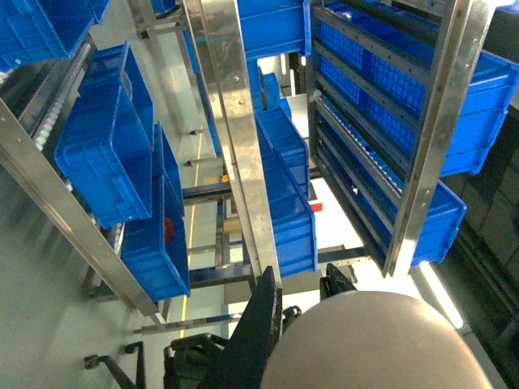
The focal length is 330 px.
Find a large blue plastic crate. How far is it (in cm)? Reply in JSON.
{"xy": [285, 15], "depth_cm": 69.7}
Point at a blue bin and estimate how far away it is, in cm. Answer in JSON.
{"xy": [40, 30], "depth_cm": 73.2}
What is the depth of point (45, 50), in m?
0.762
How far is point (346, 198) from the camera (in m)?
1.735
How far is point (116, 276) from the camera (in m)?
1.185
